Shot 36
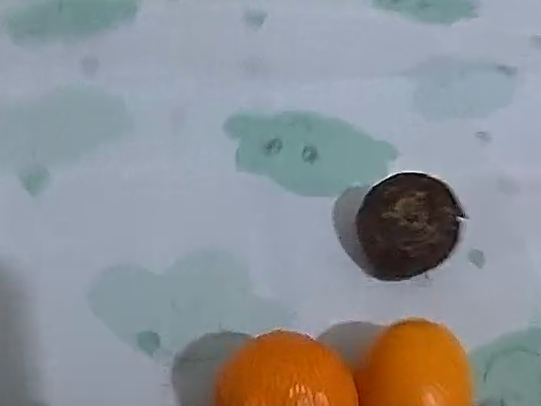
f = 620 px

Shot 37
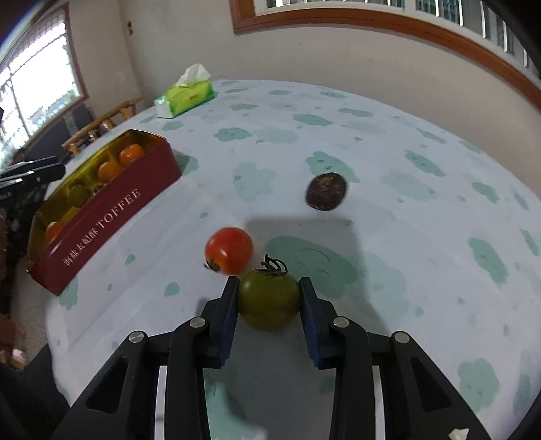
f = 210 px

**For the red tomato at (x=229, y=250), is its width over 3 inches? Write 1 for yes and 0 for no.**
0

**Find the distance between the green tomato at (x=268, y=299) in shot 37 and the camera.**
The estimated depth of the green tomato at (x=268, y=299) in shot 37 from the camera is 3.9 inches.

